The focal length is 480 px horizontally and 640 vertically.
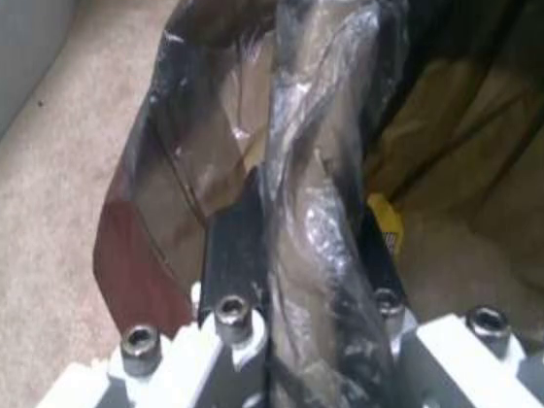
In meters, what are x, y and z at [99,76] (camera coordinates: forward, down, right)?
(0.937, -0.193, -0.352)

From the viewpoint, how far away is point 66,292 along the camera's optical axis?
0.594 metres

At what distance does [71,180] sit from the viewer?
0.734 meters

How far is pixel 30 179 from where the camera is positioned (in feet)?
2.415

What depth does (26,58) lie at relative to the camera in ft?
2.879

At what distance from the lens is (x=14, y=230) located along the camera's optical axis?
0.663 m

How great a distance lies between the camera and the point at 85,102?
0.879 m

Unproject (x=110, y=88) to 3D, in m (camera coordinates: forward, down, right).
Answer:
(0.910, -0.169, -0.320)

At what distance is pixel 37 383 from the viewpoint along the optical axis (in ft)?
1.686

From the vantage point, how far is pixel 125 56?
3.247ft

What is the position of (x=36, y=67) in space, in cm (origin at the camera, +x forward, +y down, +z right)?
(90.8, -20.3, -47.0)

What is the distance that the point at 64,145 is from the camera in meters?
0.794
